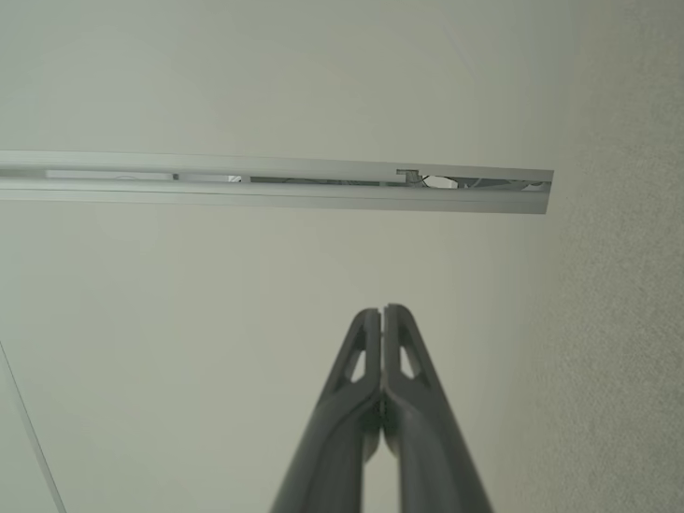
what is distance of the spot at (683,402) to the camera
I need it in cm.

19.1 cm

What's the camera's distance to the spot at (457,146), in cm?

70.1 cm

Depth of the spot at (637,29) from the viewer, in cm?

26.8 cm

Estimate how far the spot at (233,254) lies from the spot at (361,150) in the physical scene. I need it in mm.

277 mm

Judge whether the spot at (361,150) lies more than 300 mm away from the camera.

yes

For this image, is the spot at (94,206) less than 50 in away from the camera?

yes

